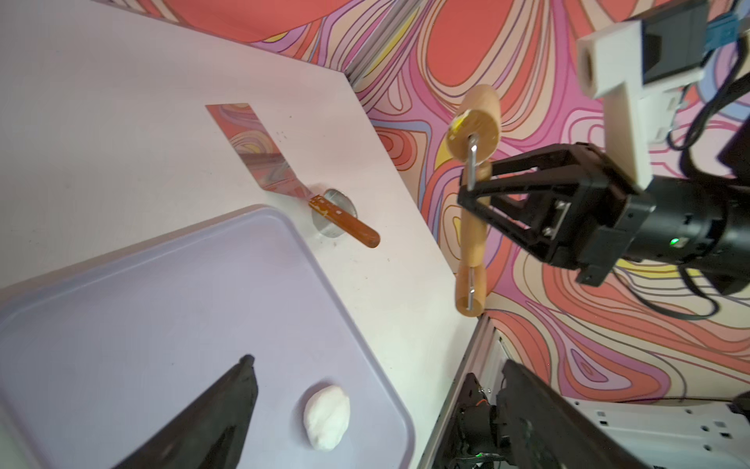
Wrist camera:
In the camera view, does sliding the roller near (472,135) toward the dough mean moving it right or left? left
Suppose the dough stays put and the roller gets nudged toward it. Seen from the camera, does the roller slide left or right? left
